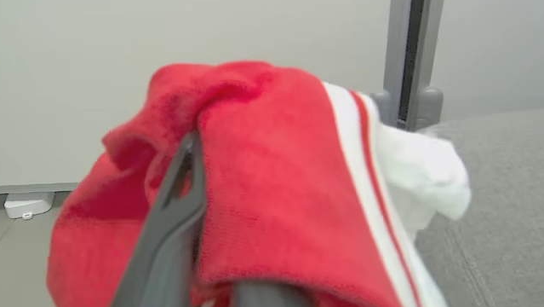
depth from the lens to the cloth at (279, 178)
about 0.076 m

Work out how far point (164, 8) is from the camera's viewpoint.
about 0.617 m

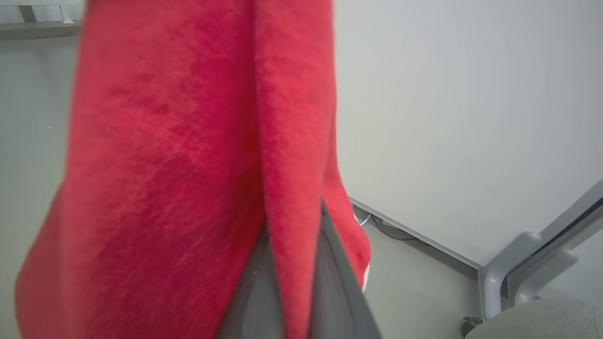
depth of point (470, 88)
about 0.452 m

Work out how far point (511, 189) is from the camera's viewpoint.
about 0.490 m

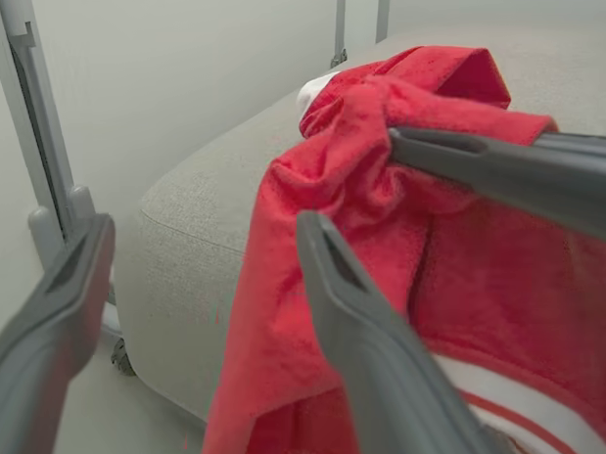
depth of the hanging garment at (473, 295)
about 0.172 m

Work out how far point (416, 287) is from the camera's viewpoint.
about 0.174 m

